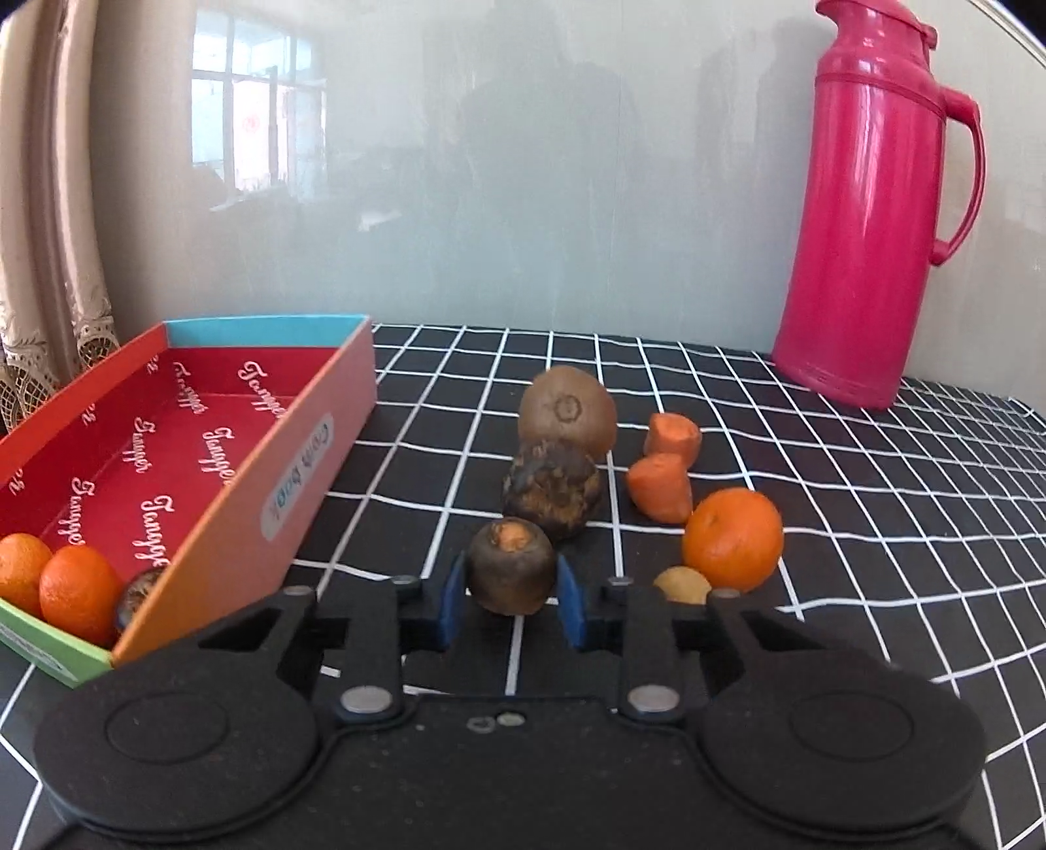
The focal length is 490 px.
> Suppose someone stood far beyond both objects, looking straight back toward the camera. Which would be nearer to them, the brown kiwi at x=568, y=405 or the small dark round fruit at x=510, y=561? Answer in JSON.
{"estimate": "the brown kiwi"}
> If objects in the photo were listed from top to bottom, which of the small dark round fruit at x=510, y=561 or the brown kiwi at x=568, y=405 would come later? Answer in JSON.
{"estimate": "the small dark round fruit"}
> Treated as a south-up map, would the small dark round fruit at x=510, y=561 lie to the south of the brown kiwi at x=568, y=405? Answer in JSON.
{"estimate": "no"}
